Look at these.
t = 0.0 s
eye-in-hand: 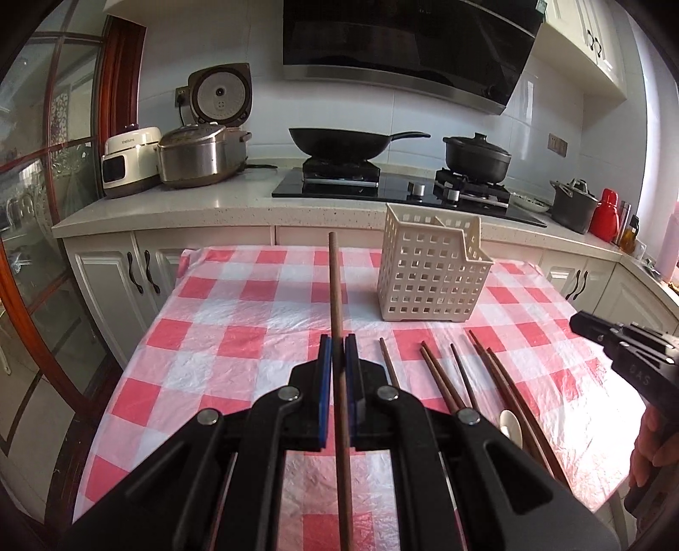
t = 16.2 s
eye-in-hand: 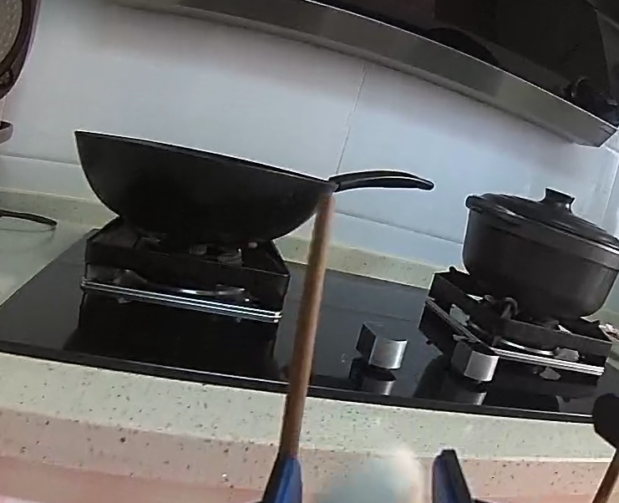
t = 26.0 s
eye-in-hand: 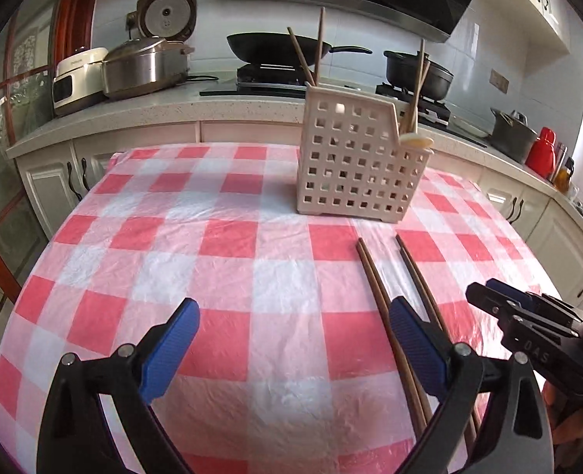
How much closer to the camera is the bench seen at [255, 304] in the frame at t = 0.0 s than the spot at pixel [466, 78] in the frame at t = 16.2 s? 430 mm
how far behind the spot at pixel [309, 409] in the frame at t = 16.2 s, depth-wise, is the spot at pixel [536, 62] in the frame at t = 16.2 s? approximately 406 mm
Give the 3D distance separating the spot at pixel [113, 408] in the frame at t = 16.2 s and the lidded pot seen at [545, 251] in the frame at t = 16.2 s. approximately 504 mm
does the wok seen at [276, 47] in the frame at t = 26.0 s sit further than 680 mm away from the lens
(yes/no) no
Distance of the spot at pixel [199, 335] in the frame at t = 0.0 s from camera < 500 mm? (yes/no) yes
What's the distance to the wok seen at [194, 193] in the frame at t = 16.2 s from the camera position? approximately 473 mm
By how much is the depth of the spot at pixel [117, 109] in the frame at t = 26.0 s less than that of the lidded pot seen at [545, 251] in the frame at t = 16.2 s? 198 mm
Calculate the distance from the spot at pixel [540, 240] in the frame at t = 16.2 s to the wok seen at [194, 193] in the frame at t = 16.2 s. approximately 398 mm
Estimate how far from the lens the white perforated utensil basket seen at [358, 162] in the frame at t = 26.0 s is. approximately 237 mm
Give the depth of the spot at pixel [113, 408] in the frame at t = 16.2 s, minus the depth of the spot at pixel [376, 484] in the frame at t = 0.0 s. 130 mm
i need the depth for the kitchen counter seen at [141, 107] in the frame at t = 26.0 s approximately 357 mm
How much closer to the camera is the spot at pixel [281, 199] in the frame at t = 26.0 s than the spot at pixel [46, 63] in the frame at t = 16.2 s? 452 mm
